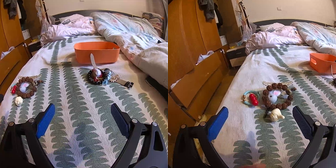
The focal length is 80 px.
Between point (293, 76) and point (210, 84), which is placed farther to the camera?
point (210, 84)

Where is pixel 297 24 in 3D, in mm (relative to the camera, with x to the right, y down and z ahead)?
(645, -883, 794)

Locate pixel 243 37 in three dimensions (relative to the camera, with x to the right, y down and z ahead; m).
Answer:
(-0.154, -0.750, 1.162)

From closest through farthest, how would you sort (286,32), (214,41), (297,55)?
1. (297,55)
2. (286,32)
3. (214,41)

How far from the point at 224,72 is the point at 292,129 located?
1534mm

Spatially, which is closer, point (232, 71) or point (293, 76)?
point (293, 76)

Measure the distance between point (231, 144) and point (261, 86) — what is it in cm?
23.3

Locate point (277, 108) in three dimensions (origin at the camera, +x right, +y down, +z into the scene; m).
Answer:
(0.072, 0.069, 0.215)

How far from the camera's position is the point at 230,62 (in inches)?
65.57

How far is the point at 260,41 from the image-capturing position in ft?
2.660

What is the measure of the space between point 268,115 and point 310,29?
1.231 m

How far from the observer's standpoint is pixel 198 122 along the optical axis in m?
0.681

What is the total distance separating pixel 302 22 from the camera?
77.2 centimetres

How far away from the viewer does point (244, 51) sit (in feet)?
4.565

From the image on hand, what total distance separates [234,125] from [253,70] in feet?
1.021

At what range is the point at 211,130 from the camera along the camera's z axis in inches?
2.51

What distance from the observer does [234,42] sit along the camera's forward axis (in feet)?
5.277

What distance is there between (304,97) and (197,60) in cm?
114.8

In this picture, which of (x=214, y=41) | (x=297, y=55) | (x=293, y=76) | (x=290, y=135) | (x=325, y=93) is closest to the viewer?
(x=290, y=135)

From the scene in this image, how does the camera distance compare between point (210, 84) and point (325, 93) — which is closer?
point (325, 93)

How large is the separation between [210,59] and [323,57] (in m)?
1.107

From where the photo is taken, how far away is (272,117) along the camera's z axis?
0.183 m

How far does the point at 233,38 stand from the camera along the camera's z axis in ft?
5.069
